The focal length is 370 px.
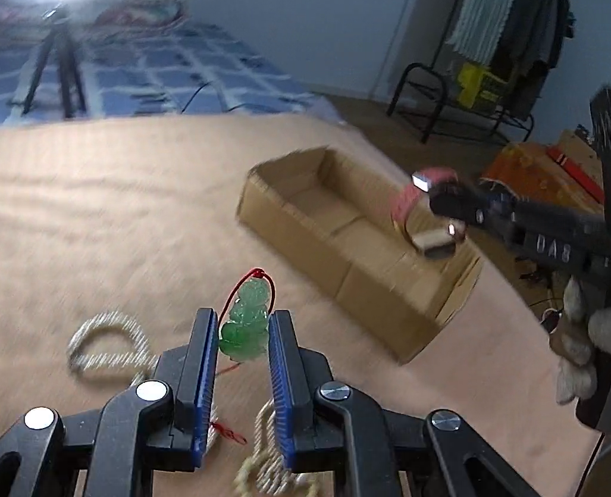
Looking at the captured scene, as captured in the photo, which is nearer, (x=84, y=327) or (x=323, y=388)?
(x=323, y=388)

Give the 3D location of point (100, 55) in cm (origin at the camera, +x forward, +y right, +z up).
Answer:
(75.2, -51.7, 50.8)

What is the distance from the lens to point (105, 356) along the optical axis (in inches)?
9.78

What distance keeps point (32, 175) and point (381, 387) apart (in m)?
0.457

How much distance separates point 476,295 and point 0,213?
606mm

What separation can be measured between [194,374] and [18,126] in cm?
55.9

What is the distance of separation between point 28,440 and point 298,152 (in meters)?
0.441

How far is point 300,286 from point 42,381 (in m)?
0.258

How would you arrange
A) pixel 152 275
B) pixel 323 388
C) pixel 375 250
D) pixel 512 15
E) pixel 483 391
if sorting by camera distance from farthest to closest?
pixel 512 15
pixel 375 250
pixel 483 391
pixel 152 275
pixel 323 388

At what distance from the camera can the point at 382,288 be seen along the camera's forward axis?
0.323 metres

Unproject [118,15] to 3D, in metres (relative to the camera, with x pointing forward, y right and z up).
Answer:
(0.824, -0.525, 0.693)

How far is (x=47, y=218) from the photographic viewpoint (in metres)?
0.319

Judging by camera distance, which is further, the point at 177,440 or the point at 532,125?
the point at 532,125

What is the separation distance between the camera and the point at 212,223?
1.326 feet

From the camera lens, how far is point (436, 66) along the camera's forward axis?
214.3cm

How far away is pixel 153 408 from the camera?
0.070 m

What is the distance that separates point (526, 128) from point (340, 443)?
337.9cm

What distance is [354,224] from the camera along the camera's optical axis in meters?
0.484

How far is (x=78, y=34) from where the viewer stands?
791mm

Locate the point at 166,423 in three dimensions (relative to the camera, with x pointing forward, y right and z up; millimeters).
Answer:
(71, -29, -40)

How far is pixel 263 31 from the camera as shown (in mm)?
1604

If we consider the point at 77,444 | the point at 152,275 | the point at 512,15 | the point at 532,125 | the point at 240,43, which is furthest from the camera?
the point at 532,125
